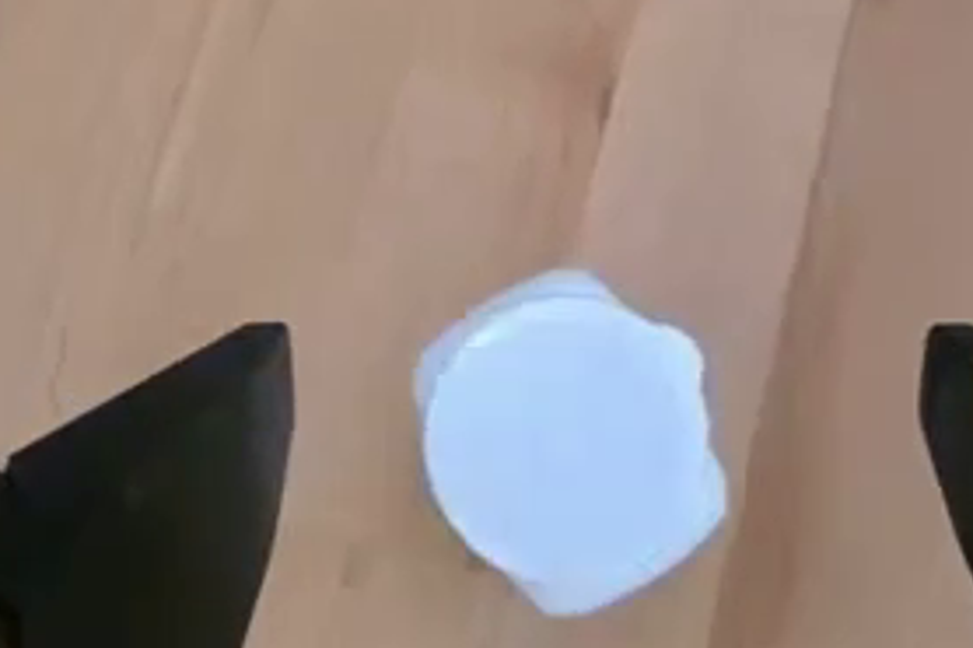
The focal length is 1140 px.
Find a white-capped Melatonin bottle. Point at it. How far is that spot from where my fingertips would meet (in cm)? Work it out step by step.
Where the fingertips would meet: pixel (622, 367), depth ~ 10.9 cm
White-capped Melatonin bottle: pixel (575, 453), depth ~ 15.3 cm
Ahead = object depth - fingertip depth = 15.3 - 10.9 = 4.4 cm
Right of the fingertips ~ -0.2 cm
Down from the fingertips ~ 1.9 cm
Straight-line distance = sqrt(ahead**2 + right**2 + down**2) = sqrt(4.4**2 + (-0.2)**2 + 1.9**2) = 4.8 cm
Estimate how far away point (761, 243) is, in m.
0.24
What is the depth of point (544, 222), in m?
0.24
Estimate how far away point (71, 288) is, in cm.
24.6
